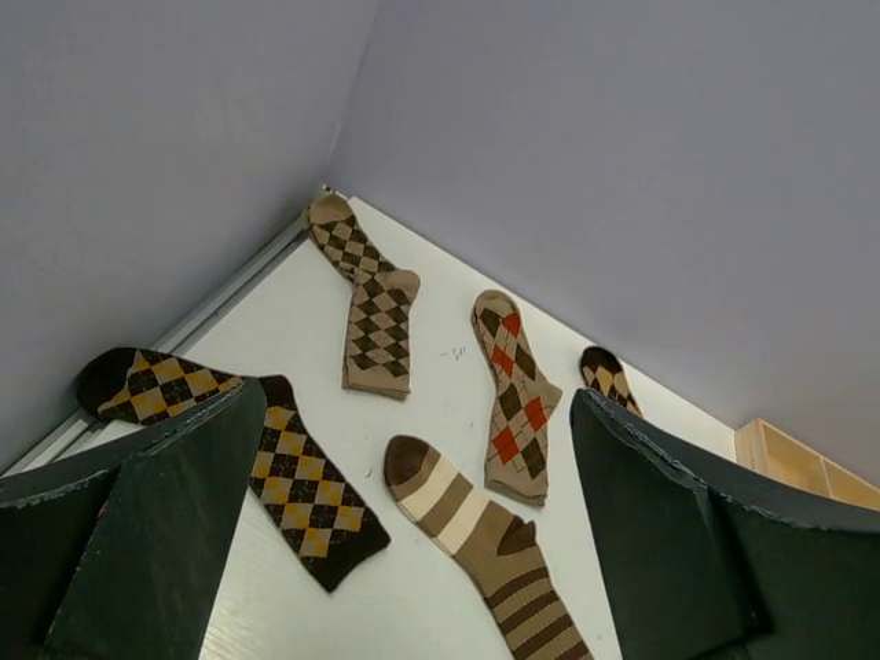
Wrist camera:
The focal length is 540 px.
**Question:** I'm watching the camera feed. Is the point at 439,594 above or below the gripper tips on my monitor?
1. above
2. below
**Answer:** 2. below

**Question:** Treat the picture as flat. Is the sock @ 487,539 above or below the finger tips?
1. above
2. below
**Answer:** 2. below

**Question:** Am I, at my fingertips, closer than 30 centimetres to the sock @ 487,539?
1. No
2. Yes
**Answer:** 1. No

